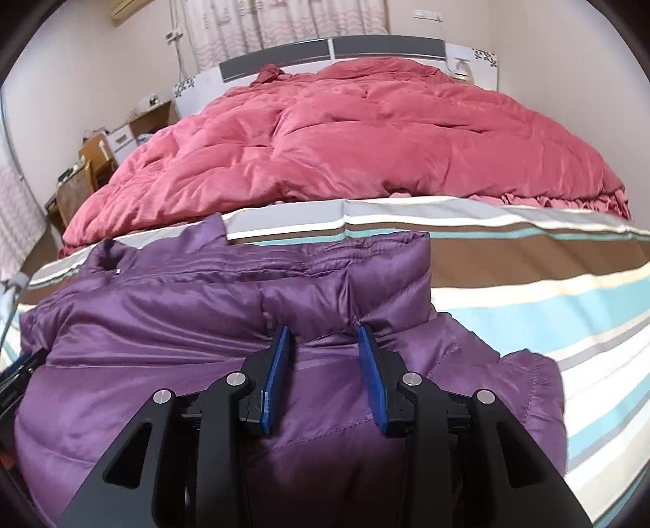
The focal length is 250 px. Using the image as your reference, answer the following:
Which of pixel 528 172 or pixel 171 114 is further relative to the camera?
pixel 171 114

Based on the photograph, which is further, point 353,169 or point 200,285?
point 353,169

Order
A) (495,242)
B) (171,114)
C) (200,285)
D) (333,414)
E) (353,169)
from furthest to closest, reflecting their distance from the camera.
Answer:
(171,114)
(353,169)
(495,242)
(200,285)
(333,414)

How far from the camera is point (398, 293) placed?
4.70 inches

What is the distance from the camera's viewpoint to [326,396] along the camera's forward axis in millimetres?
93

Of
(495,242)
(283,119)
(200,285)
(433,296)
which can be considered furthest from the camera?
(283,119)

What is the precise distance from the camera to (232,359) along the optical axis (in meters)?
0.114

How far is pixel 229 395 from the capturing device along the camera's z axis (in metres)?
0.066

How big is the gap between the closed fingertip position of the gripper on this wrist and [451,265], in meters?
0.107

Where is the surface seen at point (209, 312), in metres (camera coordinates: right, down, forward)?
(-0.057, 0.020, 0.112)

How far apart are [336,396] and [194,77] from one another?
2.511m

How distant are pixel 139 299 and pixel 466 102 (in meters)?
0.887

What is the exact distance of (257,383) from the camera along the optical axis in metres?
0.076

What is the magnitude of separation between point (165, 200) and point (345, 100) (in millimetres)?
456

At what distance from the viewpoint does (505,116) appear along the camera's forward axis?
500 millimetres

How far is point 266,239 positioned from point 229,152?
366 mm

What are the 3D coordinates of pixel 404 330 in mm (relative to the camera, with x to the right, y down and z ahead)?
(39, 29, 119)

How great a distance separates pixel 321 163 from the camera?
1.132ft

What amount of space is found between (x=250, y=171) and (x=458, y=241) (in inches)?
12.30

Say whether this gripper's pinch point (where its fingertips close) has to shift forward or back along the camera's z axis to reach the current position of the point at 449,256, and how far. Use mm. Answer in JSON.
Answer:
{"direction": "forward", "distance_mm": 45}

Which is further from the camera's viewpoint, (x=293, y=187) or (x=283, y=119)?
(x=283, y=119)

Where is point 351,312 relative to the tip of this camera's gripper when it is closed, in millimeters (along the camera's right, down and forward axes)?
(11, -17, -12)

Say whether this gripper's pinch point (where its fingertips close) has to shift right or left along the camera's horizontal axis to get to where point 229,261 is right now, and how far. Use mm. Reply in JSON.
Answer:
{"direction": "left", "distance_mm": 56}

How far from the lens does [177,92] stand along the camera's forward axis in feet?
5.085

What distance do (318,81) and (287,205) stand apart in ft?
4.281

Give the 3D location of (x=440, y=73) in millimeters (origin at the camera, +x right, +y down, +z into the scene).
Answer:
(752, -1316, 1141)

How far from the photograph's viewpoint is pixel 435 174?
1.104 ft
